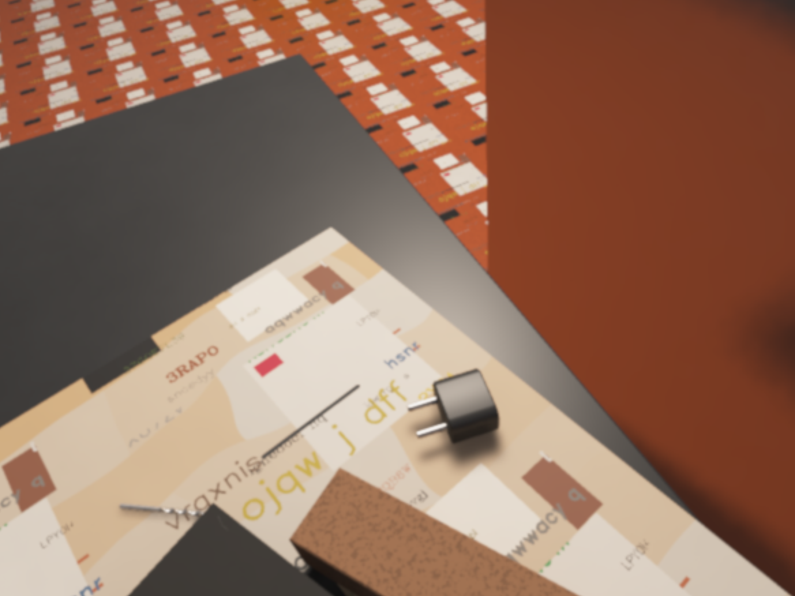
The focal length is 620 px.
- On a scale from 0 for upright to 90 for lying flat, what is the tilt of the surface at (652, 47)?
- 0°
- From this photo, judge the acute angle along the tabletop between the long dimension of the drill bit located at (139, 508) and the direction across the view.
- 9°
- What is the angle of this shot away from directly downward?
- 42°
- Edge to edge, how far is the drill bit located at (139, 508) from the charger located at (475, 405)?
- 12.1 centimeters
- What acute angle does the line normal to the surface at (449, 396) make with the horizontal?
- 89°
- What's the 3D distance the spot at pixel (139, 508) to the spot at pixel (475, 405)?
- 19.8 centimeters
